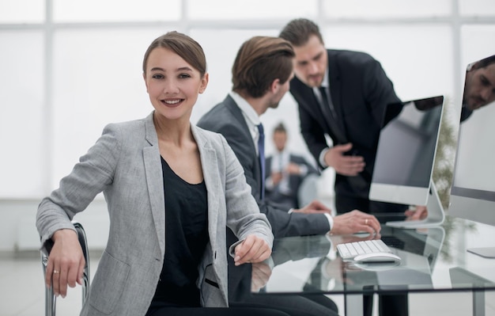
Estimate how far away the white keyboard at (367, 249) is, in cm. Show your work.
Endpoints: (337, 250), (391, 250)
True size ≈ 15.1 cm
Size in the image = 391 - 337 = 54 px
Focal length ≈ 520 px
Distance from the camera = focal length * true size / size in the image = 520 * 15.1 / 54 = 145.4 cm
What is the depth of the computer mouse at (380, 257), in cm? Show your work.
Endpoints: (353, 258), (400, 258)
True size ≈ 11.7 cm
Size in the image = 400 - 353 = 47 px
Distance from the camera = focal length * true size / size in the image = 520 * 11.7 / 47 = 129.4 cm
